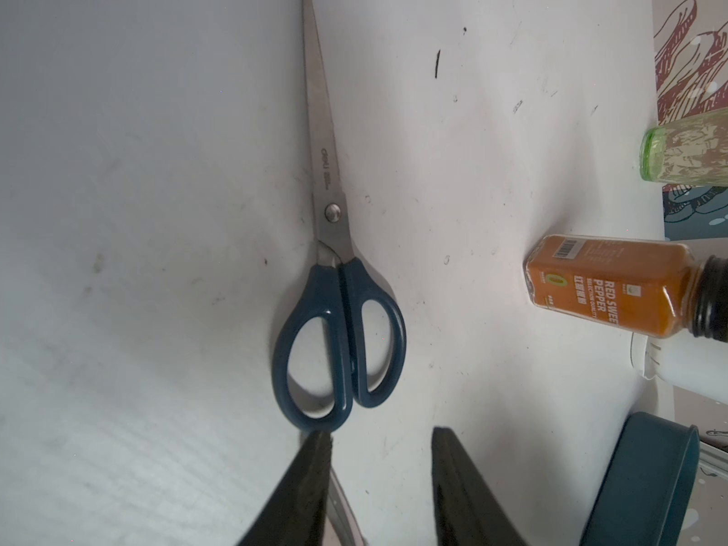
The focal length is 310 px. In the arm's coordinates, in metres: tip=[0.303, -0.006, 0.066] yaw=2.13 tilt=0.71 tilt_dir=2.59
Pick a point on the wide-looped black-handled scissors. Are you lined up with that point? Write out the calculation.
Wide-looped black-handled scissors: pixel (341, 285)
Spot straight below the gripper: (308, 367)
Offset right in the image ≈ 0.014 m
Offset up in the image ≈ 0.036 m
Image right, in the arm's axes = (cos(yaw), sin(yaw)) = (cos(2.13), sin(2.13)) = (-0.531, 0.848)
Image up, in the arm's axes = (-sin(yaw), cos(yaw)) = (-0.848, -0.531)
Move = offset right * image right + offset up * image up = 0.014 * (-0.531, 0.848) + 0.036 * (-0.848, -0.531) = (-0.038, -0.007) m
Goal = tip + move = (0.303, -0.006) + (-0.038, -0.007) = (0.265, -0.013) m
Length of the move = sqrt((-0.038)^2 + (-0.007)^2) = 0.039 m
Lined up (within 0.02 m)? 0.039 >= 0.02, so no
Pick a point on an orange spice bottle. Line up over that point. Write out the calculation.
Orange spice bottle: pixel (641, 287)
Spot straight below the gripper: (308, 367)
Offset right in the image ≈ 0.167 m
Offset up in the image ≈ 0.025 m
Image right, in the arm's axes = (cos(yaw), sin(yaw)) = (cos(2.13), sin(2.13)) = (-0.531, 0.848)
Image up, in the arm's axes = (-sin(yaw), cos(yaw)) = (-0.848, -0.531)
Move = offset right * image right + offset up * image up = 0.167 * (-0.531, 0.848) + 0.025 * (-0.848, -0.531) = (-0.110, 0.128) m
Goal = tip + move = (0.303, -0.006) + (-0.110, 0.128) = (0.193, 0.122) m
Length of the move = sqrt((-0.110)^2 + 0.128^2) = 0.169 m
Lined up already (within 0.02 m)? 0.169 >= 0.02, so no
